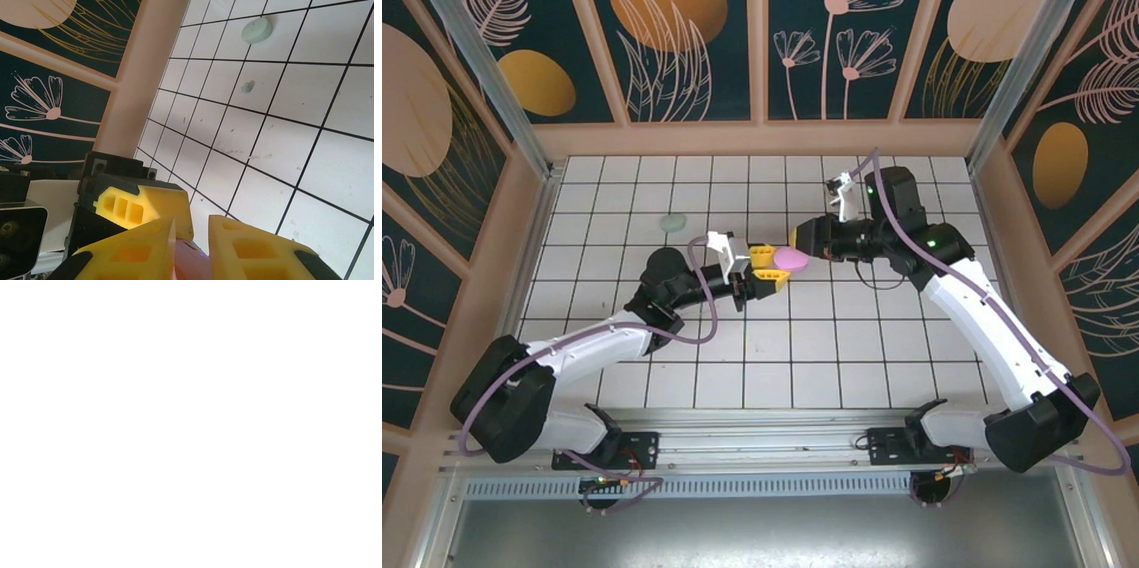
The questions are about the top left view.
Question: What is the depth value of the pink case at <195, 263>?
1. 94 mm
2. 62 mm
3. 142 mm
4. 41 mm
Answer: 1

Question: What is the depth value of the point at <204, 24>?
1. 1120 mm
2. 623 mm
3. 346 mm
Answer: 2

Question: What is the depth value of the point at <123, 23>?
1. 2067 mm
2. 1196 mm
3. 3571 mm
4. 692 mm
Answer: 4

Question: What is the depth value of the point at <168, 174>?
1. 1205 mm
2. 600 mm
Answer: 2

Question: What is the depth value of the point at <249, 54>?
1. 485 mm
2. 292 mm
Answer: 1

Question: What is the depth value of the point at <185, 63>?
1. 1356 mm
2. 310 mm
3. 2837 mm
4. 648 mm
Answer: 4

